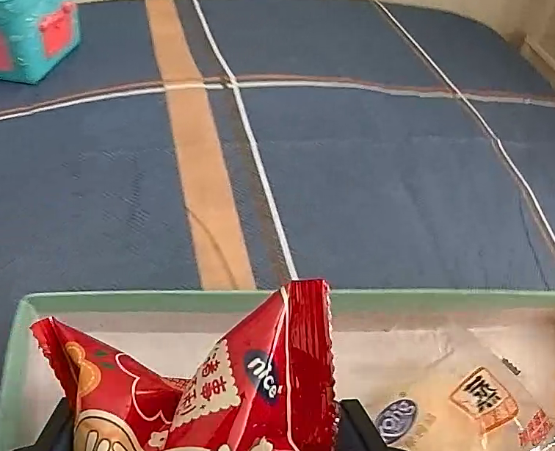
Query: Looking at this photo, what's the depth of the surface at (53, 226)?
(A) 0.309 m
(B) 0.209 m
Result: (B) 0.209 m
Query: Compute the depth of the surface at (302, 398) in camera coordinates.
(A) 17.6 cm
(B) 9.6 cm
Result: (B) 9.6 cm
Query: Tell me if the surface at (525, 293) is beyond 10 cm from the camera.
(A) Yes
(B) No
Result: (A) Yes
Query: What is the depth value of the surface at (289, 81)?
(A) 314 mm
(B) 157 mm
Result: (A) 314 mm
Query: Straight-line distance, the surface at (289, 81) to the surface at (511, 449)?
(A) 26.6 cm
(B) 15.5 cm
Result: (A) 26.6 cm
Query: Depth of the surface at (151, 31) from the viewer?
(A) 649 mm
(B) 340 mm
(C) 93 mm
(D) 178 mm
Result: (B) 340 mm
